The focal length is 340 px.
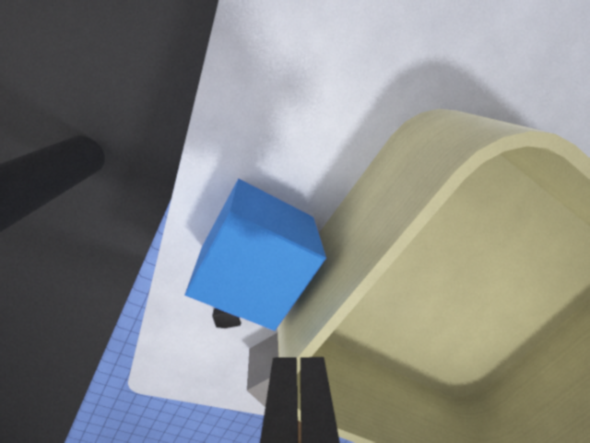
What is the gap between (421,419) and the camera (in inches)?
9.57

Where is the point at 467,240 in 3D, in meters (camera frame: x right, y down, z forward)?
(0.117, 0.013, 0.228)

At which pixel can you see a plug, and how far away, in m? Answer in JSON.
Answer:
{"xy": [225, 319], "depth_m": 0.231}

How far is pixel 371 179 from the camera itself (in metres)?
0.19

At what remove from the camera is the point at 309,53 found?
176 mm

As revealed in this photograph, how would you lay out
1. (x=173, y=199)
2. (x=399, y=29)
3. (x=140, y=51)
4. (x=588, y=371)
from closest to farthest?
(x=399, y=29)
(x=173, y=199)
(x=588, y=371)
(x=140, y=51)

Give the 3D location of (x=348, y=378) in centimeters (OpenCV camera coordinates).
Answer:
(3.7, 10.8, 23.3)

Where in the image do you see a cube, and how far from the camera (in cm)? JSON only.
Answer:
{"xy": [256, 257], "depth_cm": 16.4}

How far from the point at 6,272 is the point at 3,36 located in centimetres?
58.7

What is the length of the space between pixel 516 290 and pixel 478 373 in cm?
8.5

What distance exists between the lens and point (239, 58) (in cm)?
17.5

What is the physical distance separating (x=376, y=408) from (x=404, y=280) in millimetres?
87

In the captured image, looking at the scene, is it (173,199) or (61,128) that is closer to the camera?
(173,199)

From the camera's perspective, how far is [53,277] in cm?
92.4

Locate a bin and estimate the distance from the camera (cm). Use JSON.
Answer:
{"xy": [456, 290], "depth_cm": 24.5}

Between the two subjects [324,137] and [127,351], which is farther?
[127,351]

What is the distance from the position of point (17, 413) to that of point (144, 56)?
1.23 meters

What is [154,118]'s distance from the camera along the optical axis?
0.77 m

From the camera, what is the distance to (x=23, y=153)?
2.571ft

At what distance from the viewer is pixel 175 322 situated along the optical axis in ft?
0.79
